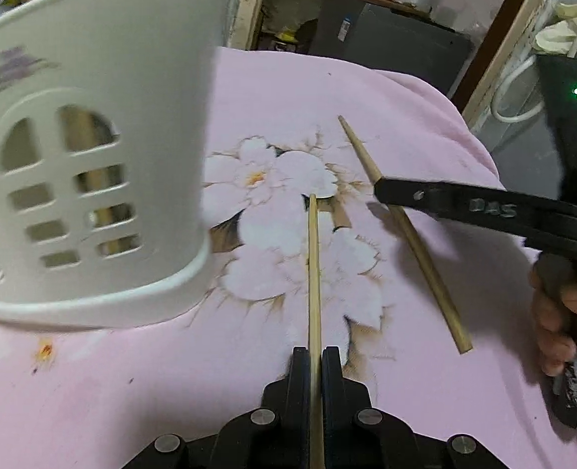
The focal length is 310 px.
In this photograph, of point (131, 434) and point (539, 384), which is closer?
point (131, 434)

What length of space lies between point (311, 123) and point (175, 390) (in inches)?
9.62

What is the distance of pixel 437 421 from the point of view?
124 millimetres

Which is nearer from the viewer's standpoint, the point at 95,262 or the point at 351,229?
the point at 95,262

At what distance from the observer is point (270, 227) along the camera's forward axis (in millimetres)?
175

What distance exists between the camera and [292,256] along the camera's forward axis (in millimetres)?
166

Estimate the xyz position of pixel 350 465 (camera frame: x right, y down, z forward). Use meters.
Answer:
(0.014, 0.056, 0.058)

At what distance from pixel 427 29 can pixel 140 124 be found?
125.6 centimetres

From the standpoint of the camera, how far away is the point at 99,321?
0.369 ft

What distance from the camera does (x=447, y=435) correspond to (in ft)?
0.393

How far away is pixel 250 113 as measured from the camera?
26.9 centimetres

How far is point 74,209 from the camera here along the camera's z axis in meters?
0.079

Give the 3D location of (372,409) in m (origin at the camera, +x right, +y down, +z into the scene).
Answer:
(0.023, 0.049, 0.073)

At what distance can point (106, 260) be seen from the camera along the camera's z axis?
0.331 ft

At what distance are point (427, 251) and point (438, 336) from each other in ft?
0.210

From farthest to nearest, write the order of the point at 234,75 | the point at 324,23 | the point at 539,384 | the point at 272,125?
the point at 324,23
the point at 234,75
the point at 272,125
the point at 539,384

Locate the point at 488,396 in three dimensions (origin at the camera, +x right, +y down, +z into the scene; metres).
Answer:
(0.122, 0.095, 0.137)

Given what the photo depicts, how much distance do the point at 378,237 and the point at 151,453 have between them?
175 mm

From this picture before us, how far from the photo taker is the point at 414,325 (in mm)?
157

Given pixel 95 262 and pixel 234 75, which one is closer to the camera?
pixel 95 262

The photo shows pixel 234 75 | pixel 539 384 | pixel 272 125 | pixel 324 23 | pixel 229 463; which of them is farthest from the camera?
pixel 324 23

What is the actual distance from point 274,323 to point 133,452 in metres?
0.090
